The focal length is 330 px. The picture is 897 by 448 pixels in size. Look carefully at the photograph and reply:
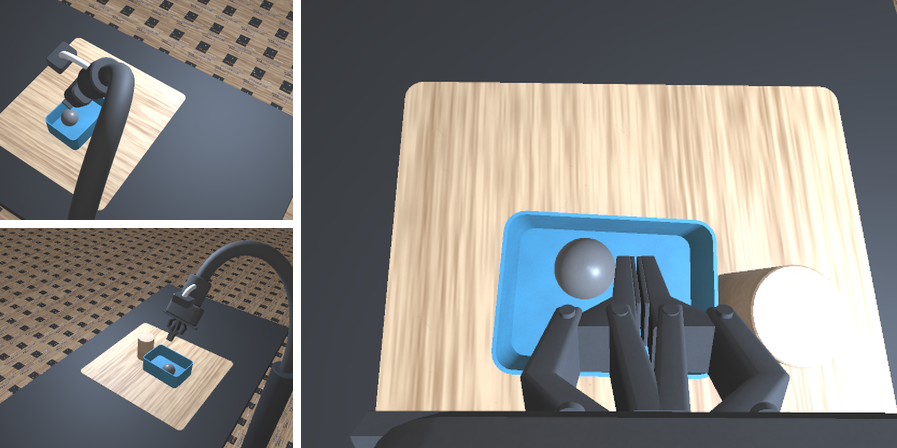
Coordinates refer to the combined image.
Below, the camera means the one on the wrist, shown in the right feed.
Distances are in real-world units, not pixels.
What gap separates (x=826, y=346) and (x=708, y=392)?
100 millimetres

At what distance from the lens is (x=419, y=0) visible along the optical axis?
0.301 m

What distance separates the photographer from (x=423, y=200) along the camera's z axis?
0.862 feet

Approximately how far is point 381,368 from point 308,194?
145 mm

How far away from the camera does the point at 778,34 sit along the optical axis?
1.040 ft

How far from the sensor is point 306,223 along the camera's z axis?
256 millimetres

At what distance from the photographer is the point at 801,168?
0.943ft

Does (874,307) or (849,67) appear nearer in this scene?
(874,307)

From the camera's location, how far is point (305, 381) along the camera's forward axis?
0.234 metres

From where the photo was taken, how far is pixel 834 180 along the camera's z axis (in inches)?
11.30

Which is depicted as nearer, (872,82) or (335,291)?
(335,291)

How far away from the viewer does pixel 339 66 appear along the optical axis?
28.3cm

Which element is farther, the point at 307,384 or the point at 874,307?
the point at 874,307

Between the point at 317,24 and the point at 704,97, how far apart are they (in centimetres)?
34.1

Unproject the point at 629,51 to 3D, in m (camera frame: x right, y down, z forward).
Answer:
(0.028, -0.157, 0.303)

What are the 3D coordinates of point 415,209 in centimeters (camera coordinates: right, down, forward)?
(-14.2, -1.1, 26.1)

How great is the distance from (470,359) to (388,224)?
120 millimetres
